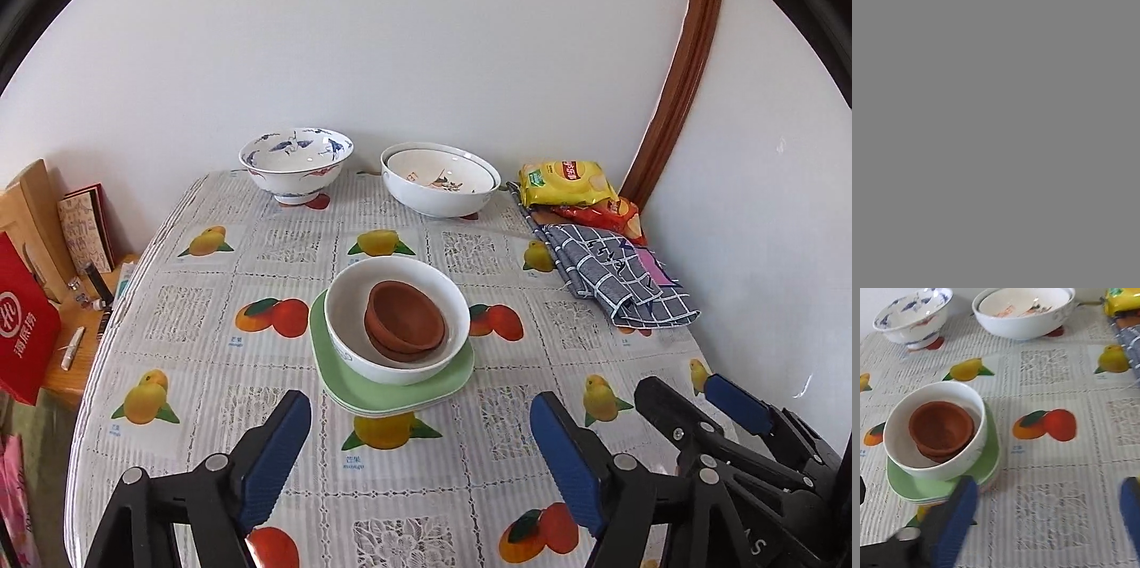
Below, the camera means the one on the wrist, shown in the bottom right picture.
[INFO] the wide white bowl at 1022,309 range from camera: 0.542 m
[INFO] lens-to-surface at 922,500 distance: 0.276 m
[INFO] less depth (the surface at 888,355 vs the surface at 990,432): the surface at 990,432
